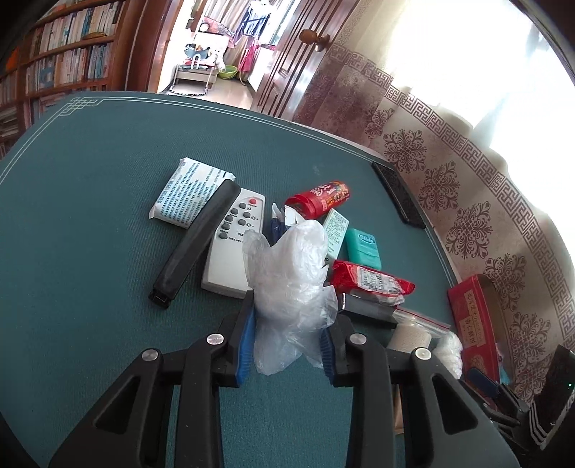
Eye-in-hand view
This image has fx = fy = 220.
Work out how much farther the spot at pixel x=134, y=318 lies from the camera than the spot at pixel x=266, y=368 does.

It's 2cm deeper.

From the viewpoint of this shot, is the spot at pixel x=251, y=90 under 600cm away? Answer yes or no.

yes

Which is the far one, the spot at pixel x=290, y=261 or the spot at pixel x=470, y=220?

The farther one is the spot at pixel x=470, y=220.

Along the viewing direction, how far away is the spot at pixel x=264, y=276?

10cm, roughly.

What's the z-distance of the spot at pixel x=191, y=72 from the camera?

212cm, roughly.

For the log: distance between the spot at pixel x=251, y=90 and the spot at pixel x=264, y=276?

That's roughly 392cm.

